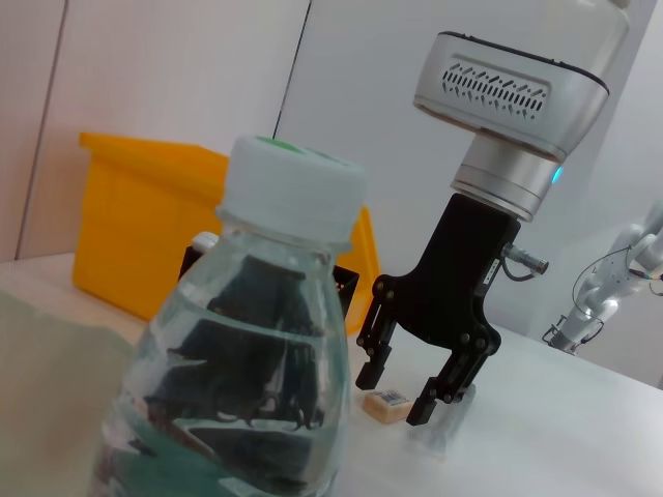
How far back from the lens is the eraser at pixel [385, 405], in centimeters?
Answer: About 43.7 cm.
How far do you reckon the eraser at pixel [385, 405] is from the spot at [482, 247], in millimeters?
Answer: Best guess: 133 mm.
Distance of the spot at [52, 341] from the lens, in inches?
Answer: It's 12.4 in away.
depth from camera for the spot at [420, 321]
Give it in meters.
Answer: It's about 0.401 m away.
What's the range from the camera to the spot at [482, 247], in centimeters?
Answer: 38.1 cm.
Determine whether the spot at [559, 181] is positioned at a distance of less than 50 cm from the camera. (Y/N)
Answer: N
